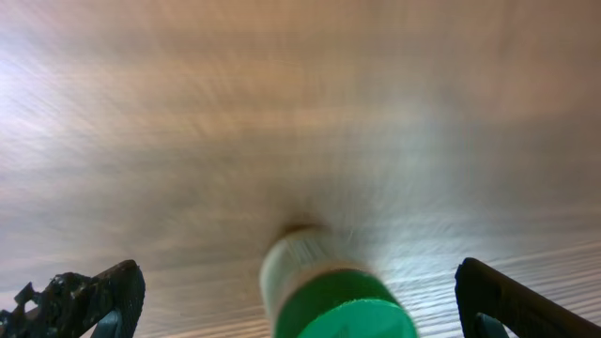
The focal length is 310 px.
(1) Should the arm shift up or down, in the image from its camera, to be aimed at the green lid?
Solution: Down
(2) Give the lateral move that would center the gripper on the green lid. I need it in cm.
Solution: Right: 1.9 cm
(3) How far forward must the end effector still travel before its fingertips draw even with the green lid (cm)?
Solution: 2.0 cm
